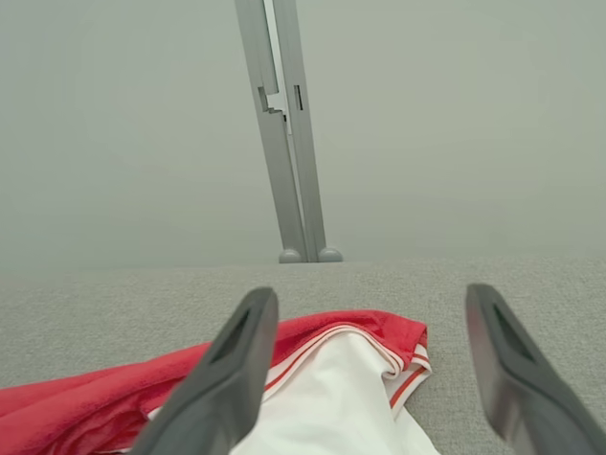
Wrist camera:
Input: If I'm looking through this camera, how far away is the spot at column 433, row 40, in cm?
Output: 62.9 cm
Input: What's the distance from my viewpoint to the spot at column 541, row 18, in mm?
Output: 590 mm
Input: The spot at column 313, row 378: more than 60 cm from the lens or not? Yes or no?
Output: no
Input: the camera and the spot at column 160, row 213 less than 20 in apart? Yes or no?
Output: no
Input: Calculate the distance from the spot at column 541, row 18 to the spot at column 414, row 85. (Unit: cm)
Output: 17.9 cm
